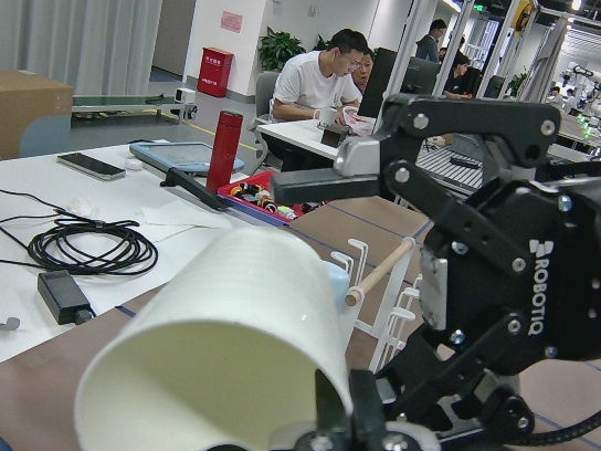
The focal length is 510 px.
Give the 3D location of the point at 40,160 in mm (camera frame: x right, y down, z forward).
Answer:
(-663, -165, 1319)

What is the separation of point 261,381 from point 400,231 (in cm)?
113.7

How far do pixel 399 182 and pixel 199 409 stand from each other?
10.3 cm

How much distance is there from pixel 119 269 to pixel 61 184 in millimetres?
405

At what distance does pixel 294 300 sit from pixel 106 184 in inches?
48.99

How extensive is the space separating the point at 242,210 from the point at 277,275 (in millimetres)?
1165

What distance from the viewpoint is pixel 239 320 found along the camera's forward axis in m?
0.127

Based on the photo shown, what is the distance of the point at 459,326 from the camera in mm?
202

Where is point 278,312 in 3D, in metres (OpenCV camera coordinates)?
(-0.006, 0.023, 0.137)

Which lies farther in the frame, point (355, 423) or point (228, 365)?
point (228, 365)

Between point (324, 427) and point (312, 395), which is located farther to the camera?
point (312, 395)

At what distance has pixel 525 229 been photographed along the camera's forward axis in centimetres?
19.3

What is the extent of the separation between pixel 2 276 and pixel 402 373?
0.821 metres

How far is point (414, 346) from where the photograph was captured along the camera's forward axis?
0.218 m

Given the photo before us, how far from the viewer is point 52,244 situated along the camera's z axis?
961 mm

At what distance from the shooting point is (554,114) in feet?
0.609

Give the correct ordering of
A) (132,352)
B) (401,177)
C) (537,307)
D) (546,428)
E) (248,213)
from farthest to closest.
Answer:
(248,213) > (546,428) > (537,307) > (401,177) > (132,352)

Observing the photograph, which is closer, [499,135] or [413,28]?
[499,135]

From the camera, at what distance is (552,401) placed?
2.558 feet

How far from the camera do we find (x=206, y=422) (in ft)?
0.564

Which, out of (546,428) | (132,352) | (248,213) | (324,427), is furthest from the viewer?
(248,213)

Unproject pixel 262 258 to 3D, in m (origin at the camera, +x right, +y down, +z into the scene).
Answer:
(-0.013, 0.011, 0.170)

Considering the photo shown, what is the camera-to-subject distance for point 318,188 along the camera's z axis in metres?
0.177
